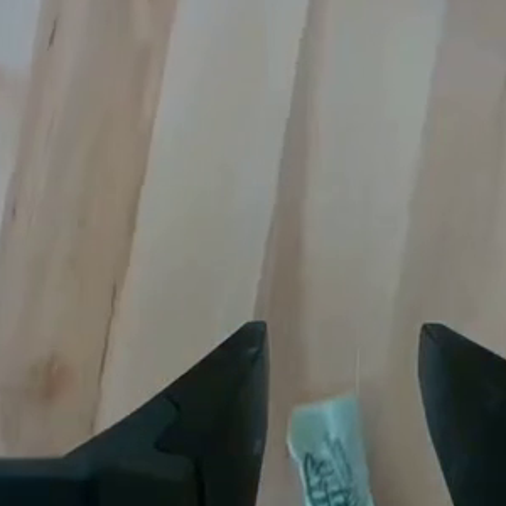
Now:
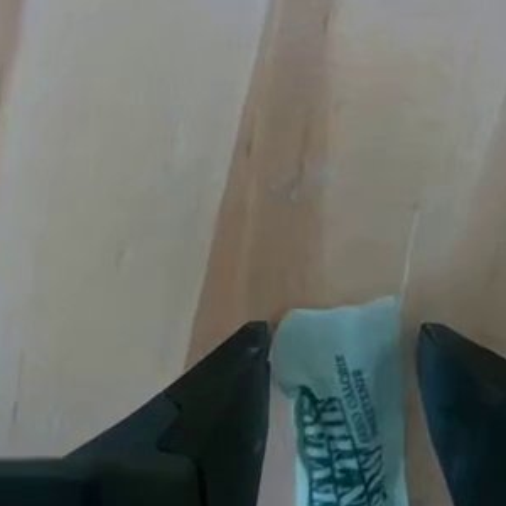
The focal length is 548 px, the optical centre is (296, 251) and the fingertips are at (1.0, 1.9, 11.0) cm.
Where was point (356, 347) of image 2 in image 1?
[335, 425]
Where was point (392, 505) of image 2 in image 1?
out of view
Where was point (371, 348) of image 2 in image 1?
[345, 425]
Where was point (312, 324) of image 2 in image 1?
[307, 414]
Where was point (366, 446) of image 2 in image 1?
[348, 486]
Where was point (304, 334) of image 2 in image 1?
[303, 421]
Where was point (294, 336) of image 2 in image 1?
[298, 423]
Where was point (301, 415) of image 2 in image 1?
[307, 472]
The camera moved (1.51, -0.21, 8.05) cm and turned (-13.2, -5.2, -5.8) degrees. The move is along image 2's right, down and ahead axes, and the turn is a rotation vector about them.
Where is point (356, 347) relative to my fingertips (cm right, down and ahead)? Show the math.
Match in image 1: (335, 425)
Lens distortion: small
With the camera's turn undone = (335, 425) rotated by (13.2, 5.2, 5.8) degrees = (372, 300)
Disparity in y = 300 - 347 = -47 px
Pixels from centre = 300 - 251 = 49 px
Depth = (focal length · move down - pixels from centre · move ahead) / disparity = (548 · (-0.21) - 49 · 8.05) / (-47) = (-115.08 - 394.45) / (-47) = -509.53 / (-47) = 10.8 cm
Right of the camera = (x - centre x) · depth / focal length = (356 - 296) · 10.8 / 548 = 1.2 cm
Down from the camera = (y - centre y) · depth / focal length = (347 - 251) · 10.8 / 548 = 1.9 cm
Offset = (right, down, depth) - fingertips = (1.2, 1.9, 10.8) - (1.0, 1.9, 11.0) = (0.2, 0.0, -0.2) cm
If I closed now, would that point be between the fingertips? yes
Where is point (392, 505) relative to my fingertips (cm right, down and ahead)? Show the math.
Match in image 1: out of view, so can't triangulate
Depth by eye ≈ 10.9 cm
Right of the camera = (x - centre x) · depth / focal length = (392 - 296) · 10.9 / 548 = 1.9 cm
Down from the camera = (y - centre y) · depth / focal length = (505 - 251) · 10.9 / 548 = 5.1 cm
Offset = (right, down, depth) - fingertips = (1.9, 5.1, 10.9) - (1.0, 1.9, 11.0) = (0.9, 3.2, -0.1) cm
If I closed now, would that point be between the fingertips? no
